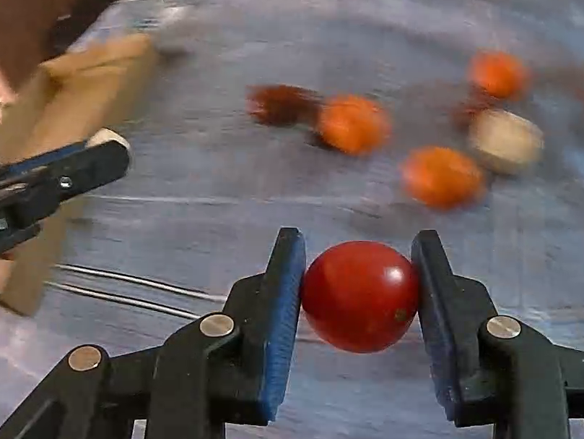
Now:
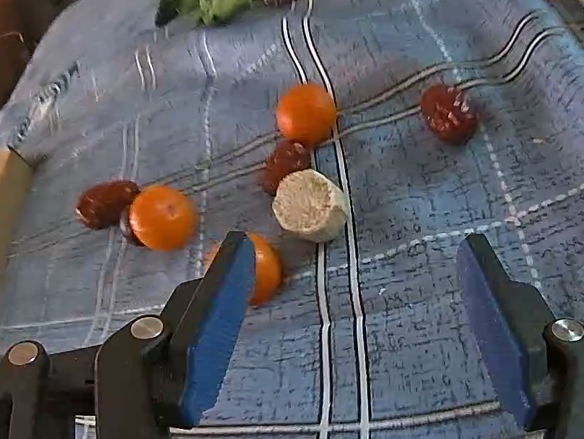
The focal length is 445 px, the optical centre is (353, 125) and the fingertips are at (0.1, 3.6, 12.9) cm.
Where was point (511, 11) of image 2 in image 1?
out of view
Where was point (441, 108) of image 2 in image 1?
out of view
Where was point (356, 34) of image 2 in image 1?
[531, 28]
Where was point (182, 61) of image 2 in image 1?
[356, 6]
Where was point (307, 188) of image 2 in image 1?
[508, 126]
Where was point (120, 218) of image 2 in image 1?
[297, 118]
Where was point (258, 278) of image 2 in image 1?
[451, 186]
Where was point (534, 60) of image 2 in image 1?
out of view
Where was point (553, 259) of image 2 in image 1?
out of view
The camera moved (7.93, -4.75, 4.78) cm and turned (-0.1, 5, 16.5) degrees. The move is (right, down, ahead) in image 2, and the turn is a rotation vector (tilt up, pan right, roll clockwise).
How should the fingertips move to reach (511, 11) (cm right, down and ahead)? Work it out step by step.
Same point in image 1: out of view, so can't triangulate
Depth by eye ~ 21.4 cm
Right of the camera ~ 8.2 cm
Down from the camera ~ -5.9 cm
From the fingertips = (right, down, depth) - fingertips = (8.2, -5.9, 21.4) - (0.1, 3.6, 12.9) = (8.1, -9.5, 8.5) cm
If I closed now, would that point be between the fingertips? no
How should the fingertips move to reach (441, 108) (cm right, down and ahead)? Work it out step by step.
Same point in image 1: out of view, so can't triangulate
Depth by eye ~ 19.3 cm
Right of the camera = (x - centre x) * depth / focal length = (441 - 353) * 19.3 / 445 = 3.8 cm
Down from the camera = (y - centre y) * depth / focal length = (108 - 125) * 19.3 / 445 = -0.7 cm
From the fingertips = (right, down, depth) - fingertips = (3.8, -0.7, 19.3) - (0.1, 3.6, 12.9) = (3.7, -4.3, 6.4) cm
If I closed now, would that point be between the fingertips? no
